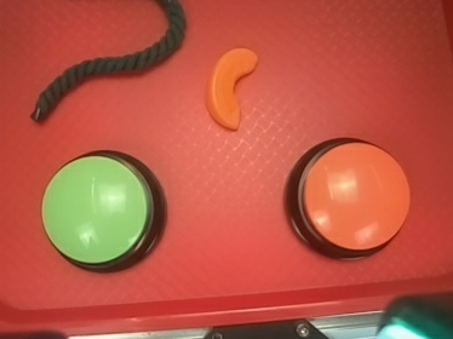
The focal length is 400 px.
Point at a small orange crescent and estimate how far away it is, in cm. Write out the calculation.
Position in the image: (228, 87)
Opposite edges: (218, 122), (240, 48)
Size in the image = sqrt((240 - 218)**2 + (122 - 48)**2) = 77 px
Actual size ~ 5.6 cm
Depth = focal length * actual size / size in the image = 400 * 5.6 / 77 = 29.1 cm
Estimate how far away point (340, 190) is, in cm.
25.4
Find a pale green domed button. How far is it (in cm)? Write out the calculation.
Position in the image: (98, 210)
Opposite edges: (42, 210), (164, 210)
Size in the image = 164 - 42 = 122 px
Actual size ~ 7.6 cm
Depth = focal length * actual size / size in the image = 400 * 7.6 / 122 = 24.9 cm
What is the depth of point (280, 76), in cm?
29.4
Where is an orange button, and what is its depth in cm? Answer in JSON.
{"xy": [354, 194], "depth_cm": 25.3}
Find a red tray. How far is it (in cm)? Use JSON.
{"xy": [351, 16], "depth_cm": 30.0}
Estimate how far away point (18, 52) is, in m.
0.291
